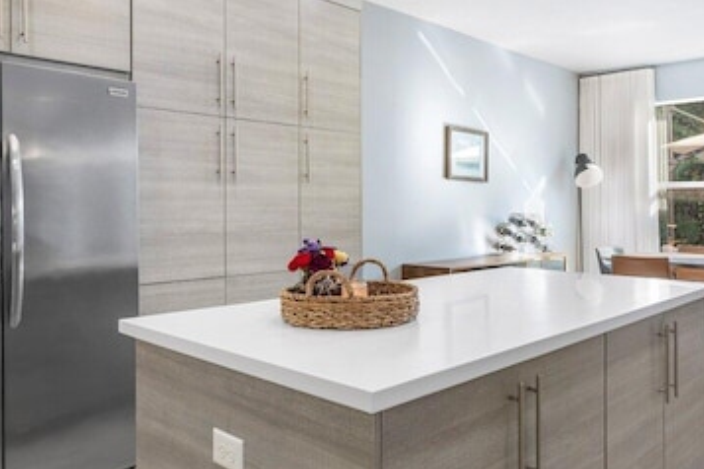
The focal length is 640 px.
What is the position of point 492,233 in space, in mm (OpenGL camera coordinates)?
(1224, 10, -5484)

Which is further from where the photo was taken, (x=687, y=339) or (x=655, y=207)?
(x=655, y=207)

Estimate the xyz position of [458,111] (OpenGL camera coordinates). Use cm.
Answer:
(88, 101, -517)

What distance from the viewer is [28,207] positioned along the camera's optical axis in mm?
2530

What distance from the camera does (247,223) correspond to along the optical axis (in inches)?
130

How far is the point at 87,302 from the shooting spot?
2.69m

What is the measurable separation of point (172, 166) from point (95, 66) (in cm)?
52

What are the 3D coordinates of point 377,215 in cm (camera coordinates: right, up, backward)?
(19, 13, -454)

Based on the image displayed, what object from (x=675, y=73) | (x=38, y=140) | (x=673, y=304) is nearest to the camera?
(x=673, y=304)

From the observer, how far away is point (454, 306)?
194 centimetres

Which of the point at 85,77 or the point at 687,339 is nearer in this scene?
the point at 687,339

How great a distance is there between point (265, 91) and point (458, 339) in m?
2.24

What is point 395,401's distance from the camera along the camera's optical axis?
1127 millimetres

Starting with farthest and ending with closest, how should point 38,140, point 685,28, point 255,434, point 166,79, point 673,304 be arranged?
point 685,28 > point 166,79 > point 38,140 > point 673,304 > point 255,434

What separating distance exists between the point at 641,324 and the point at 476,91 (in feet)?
12.1

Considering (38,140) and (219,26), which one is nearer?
(38,140)

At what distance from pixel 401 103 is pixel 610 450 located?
131 inches

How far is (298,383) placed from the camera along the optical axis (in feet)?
4.05

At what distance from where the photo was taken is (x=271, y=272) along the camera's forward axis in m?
3.42

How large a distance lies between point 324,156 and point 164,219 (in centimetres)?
100

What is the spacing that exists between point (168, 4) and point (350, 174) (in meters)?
1.33

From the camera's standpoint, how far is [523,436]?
1457 millimetres

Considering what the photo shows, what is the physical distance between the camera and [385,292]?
1848mm
